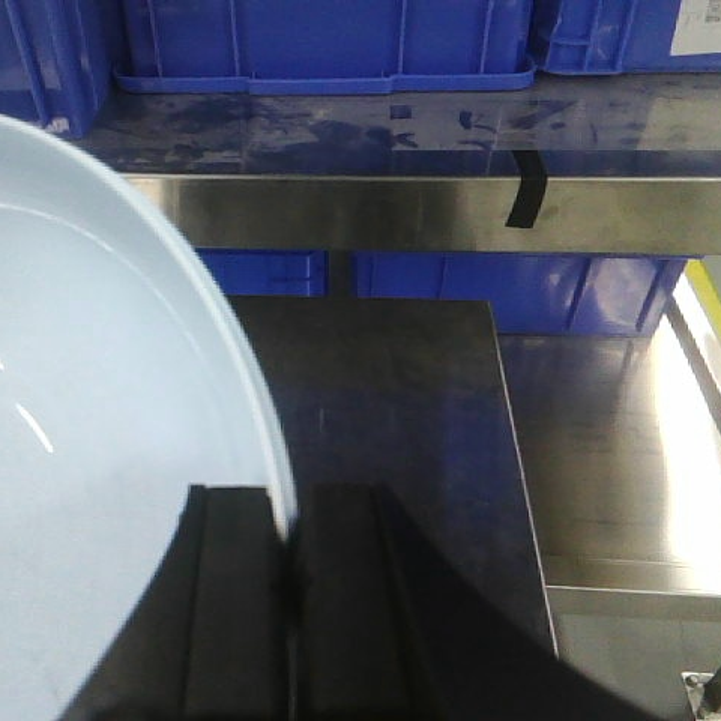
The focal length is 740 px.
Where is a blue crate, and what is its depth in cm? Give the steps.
Pixel: (193, 45)
Edges: (129, 47), (524, 47)
Apparent span = 524 - 129 = 395 px
True span: about 32.7 cm
Depth = focal length * true span / apparent span = 740 * 32.7 / 395 = 61.3 cm
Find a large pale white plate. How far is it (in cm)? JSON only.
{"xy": [30, 364], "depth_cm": 17.2}
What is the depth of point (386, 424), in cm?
46.8
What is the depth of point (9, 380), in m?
0.17
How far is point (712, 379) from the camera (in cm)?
104.2
